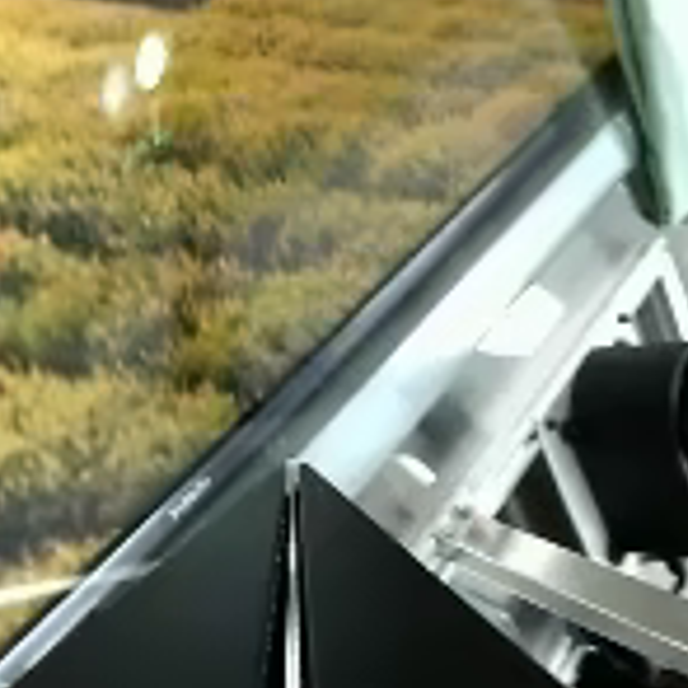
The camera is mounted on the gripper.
**Question:** Could you work out the distance between the spot at pixel 573,63 and the spot at pixel 531,114?
[A] 3.9 cm
[B] 7.7 cm
**Answer:** B

**Question:** Need the closer of the spot at pixel 418,236 and the spot at pixel 49,86 to the camera.
[A] the spot at pixel 418,236
[B] the spot at pixel 49,86
**Answer:** B

**Question:** What's the z-distance of the spot at pixel 573,63 from the camera?
[A] 47.0 cm
[B] 82.5 cm
**Answer:** B

**Question:** Now find how far the spot at pixel 49,86 is from the spot at pixel 418,236.
[A] 65.7 cm
[B] 26.7 cm
[C] 41.9 cm
**Answer:** B

**Question:** the depth at the spot at pixel 11,184?
[A] 166.7 cm
[B] 108.0 cm
[C] 70.0 cm
[D] 45.4 cm
**Answer:** D

**Question:** Estimate the camera's range to the spot at pixel 531,114.
[A] 164.4 cm
[B] 77.7 cm
**Answer:** B

**Question:** The spot at pixel 189,395 is how far from the camera?
[A] 52.6 cm
[B] 147.3 cm
[C] 88.0 cm
**Answer:** A

